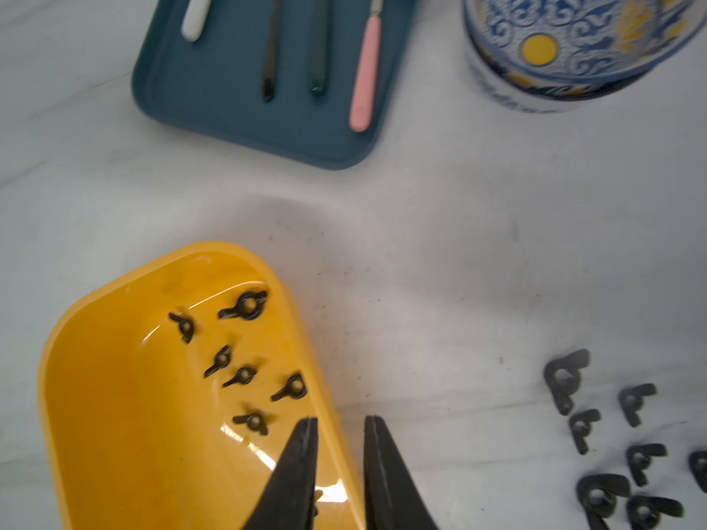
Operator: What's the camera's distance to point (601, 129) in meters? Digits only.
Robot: 0.219
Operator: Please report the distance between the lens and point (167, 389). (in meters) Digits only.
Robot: 0.227
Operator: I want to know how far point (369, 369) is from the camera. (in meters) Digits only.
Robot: 0.216
